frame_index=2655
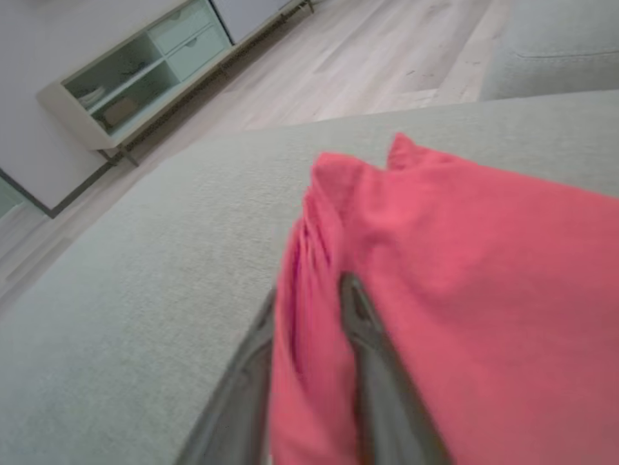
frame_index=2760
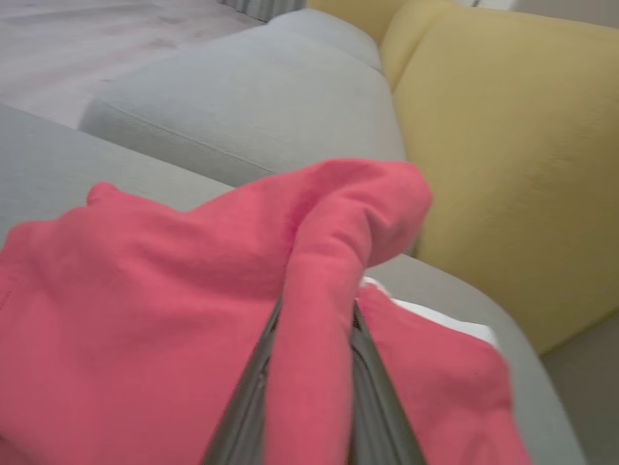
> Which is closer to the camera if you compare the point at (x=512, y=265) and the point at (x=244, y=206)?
the point at (x=244, y=206)
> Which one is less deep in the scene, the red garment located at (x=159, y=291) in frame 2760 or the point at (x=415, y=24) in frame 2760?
the red garment located at (x=159, y=291) in frame 2760
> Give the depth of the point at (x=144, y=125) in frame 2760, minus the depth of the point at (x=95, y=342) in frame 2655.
229 mm
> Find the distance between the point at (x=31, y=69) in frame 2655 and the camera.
1706 mm
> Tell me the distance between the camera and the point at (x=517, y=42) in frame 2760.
563 mm
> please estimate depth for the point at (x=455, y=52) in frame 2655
1172 mm
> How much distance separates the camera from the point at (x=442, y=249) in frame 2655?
127 mm
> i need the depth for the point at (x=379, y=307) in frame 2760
215 mm
